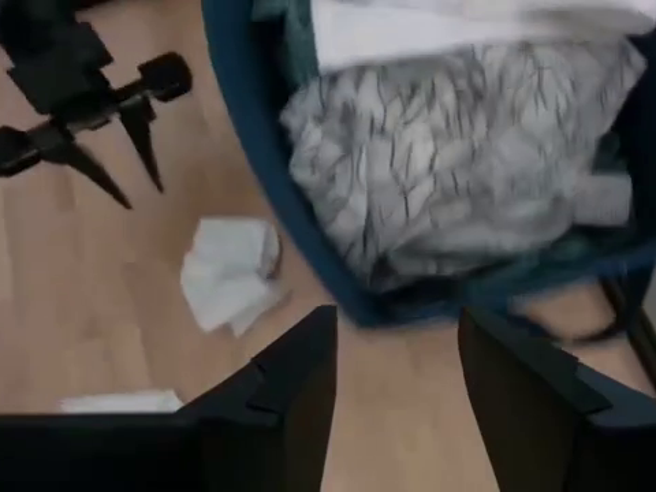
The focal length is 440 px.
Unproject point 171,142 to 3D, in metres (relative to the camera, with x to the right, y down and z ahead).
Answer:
(-0.186, -0.123, 0.541)

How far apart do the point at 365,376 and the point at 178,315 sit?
20.8 cm

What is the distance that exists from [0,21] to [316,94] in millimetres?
271

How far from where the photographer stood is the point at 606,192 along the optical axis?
31.4 centimetres

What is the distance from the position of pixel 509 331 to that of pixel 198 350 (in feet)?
1.397

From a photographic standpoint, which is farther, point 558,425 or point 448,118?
point 448,118

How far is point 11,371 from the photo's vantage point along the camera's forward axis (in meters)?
0.484

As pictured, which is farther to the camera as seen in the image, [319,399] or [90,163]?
[90,163]

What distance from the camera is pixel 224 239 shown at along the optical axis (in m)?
0.497

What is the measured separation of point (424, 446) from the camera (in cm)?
41.4

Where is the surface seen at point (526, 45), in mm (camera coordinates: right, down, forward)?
(132, -133, 284)

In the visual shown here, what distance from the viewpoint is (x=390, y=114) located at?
289 mm

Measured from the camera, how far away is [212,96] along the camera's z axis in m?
0.553

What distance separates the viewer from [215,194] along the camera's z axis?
515 millimetres

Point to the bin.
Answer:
(271, 178)

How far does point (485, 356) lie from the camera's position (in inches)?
3.42

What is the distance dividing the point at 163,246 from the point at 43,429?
494mm
